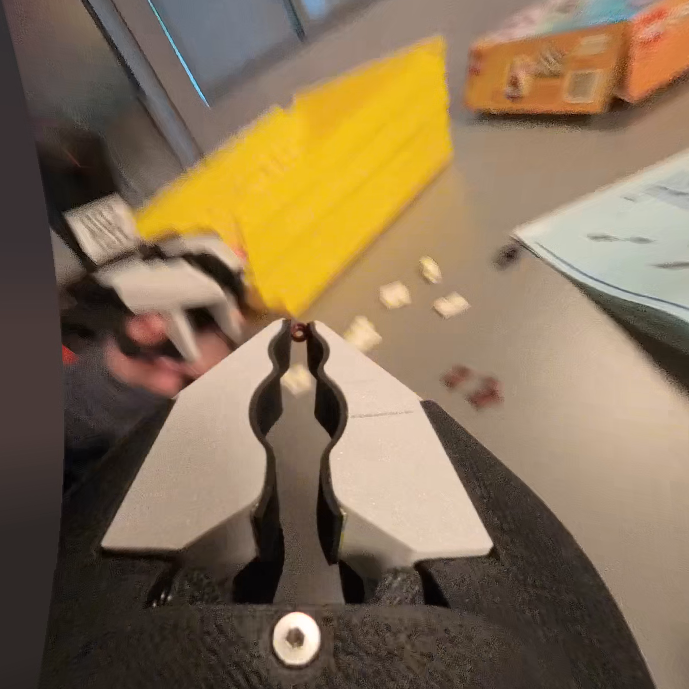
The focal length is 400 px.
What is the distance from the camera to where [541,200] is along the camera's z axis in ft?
1.048

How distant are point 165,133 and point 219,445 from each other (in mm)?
2733

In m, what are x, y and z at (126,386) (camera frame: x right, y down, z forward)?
(-0.163, 0.031, 0.280)

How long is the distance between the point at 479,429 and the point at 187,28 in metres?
3.099

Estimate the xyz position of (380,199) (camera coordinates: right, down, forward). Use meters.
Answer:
(0.029, -0.131, 0.379)

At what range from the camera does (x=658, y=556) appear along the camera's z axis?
142 millimetres

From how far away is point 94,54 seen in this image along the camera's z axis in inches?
47.17

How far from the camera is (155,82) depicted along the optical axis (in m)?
2.446

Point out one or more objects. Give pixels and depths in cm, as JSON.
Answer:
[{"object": "yellow bin", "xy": [319, 192], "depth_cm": 31.9}, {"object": "printed box", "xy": [630, 31], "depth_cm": 33.5}]

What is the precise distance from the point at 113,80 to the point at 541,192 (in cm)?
147.3

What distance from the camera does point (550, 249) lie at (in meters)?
0.273

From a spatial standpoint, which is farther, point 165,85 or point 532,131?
point 165,85

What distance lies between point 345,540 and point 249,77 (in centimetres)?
306.4

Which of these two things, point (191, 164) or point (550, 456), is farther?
point (191, 164)

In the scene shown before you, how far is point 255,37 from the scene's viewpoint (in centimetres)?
247.9

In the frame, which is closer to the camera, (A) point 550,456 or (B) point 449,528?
(B) point 449,528

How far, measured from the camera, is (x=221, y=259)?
0.182 meters

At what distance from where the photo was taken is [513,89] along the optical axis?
43.5 cm
